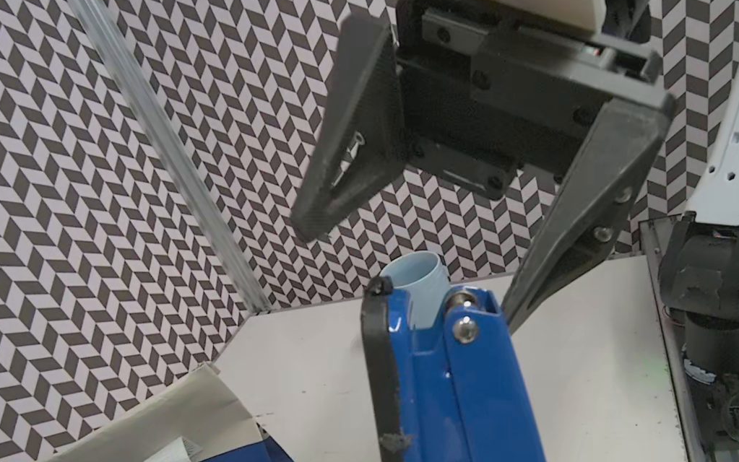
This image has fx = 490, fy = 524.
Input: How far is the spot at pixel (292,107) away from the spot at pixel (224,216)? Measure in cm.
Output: ~24.9 cm
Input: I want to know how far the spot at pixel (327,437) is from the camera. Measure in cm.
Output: Roughly 55.7 cm.
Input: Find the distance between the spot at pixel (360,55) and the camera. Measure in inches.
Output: It's about 8.0 in away.
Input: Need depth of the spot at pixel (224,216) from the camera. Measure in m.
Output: Roughly 0.924 m.
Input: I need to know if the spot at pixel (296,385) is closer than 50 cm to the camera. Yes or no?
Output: No.
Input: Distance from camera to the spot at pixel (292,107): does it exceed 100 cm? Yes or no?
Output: No.
